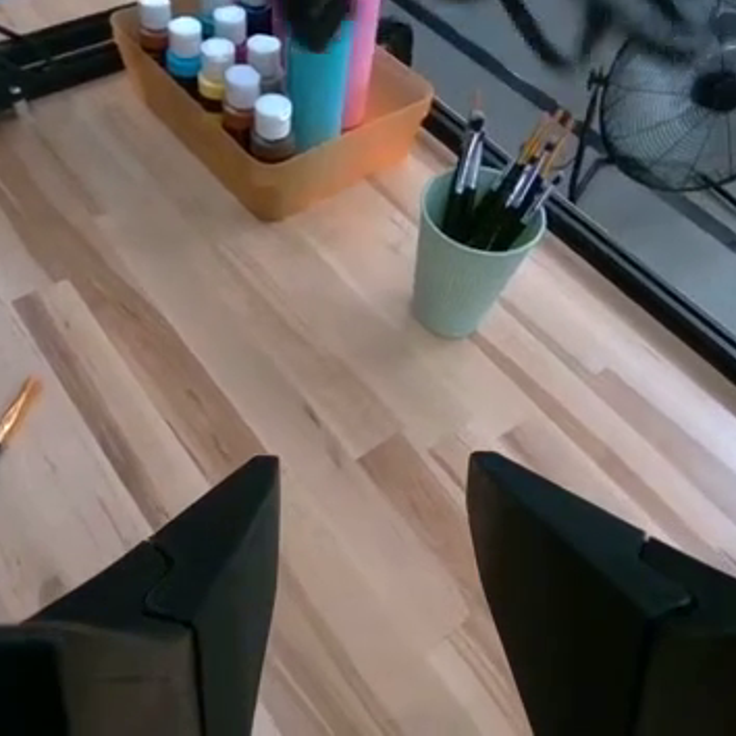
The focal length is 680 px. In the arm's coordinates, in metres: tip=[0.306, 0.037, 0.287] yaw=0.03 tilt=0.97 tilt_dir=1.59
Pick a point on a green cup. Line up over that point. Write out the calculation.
Green cup: pixel (462, 275)
Where the gripper would land: (324, 720)
Gap right in the picture ≈ 0.088 m
Gap up in the picture ≈ 0.251 m
Picture right, in the arm's axes = (cos(yaw), sin(yaw)) = (cos(0.03), sin(0.03)) = (1.000, 0.030)
Picture up, in the arm's axes = (-sin(yaw), cos(yaw)) = (-0.030, 1.000)
Move = gap right × picture right + gap up × picture up = 0.088 × (1.000, 0.030) + 0.251 × (-0.030, 1.000) = (0.080, 0.254) m
Target = tip + move = (0.306, 0.037) + (0.080, 0.254) = (0.386, 0.291) m
Distance to move = √(0.080² + 0.254²) = 0.266 m
Already lined up (within 0.02 m)? 0.266 ≥ 0.02, so no
